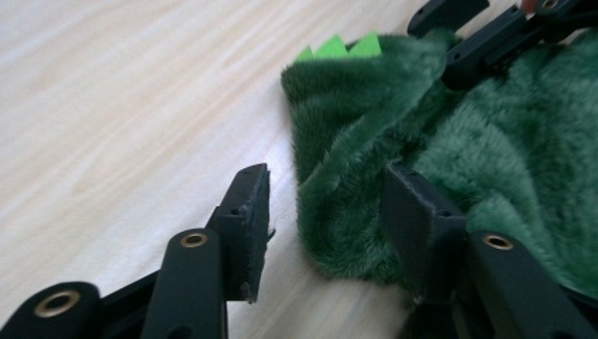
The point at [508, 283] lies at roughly 5.5 centimeters from the camera.
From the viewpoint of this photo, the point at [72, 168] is 14.4 centimeters away.
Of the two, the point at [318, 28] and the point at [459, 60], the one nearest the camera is the point at [459, 60].
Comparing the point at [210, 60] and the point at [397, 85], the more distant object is the point at [210, 60].
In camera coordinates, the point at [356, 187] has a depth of 12.4 centimeters.
